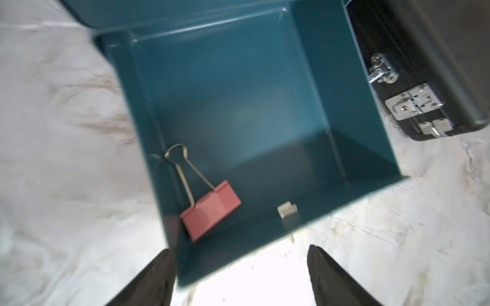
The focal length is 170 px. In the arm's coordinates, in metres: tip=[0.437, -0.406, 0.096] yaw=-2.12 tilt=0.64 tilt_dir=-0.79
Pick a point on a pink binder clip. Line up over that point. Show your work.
Pink binder clip: at (206, 212)
Where the gripper would land: (228, 226)
Gap right in the image ≈ -0.021 m
Gap up in the image ≈ 0.014 m
Image right, in the arm's axes = (cos(yaw), sin(yaw)) = (cos(-2.12), sin(-2.12)) = (-0.522, -0.853)
Image up, in the arm's axes = (-sin(yaw), cos(yaw)) = (0.853, -0.522)
Move = gap right · image right + gap up · image up = -0.021 · (-0.522, -0.853) + 0.014 · (0.853, -0.522) = (0.023, 0.011) m
Target = tip + move = (0.437, -0.406) + (0.023, 0.011) = (0.460, -0.395) m
Length of the move = √(0.023² + 0.011²) = 0.025 m
Lined up to begin with (within 0.02 m)? 0.025 ≥ 0.02, so no
